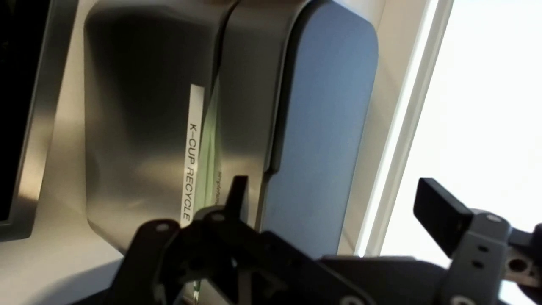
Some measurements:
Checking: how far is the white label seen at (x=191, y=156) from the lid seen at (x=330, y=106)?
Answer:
3.9 inches
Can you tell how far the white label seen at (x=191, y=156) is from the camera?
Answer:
8.2 inches
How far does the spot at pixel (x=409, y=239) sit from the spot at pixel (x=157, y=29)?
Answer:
32.0 inches
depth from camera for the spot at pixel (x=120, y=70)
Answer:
9.7 inches
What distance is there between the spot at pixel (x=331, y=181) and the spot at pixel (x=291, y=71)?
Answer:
4.2 inches
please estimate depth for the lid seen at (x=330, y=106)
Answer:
8.0 inches
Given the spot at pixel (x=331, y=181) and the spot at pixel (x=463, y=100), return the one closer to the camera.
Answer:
the spot at pixel (x=331, y=181)
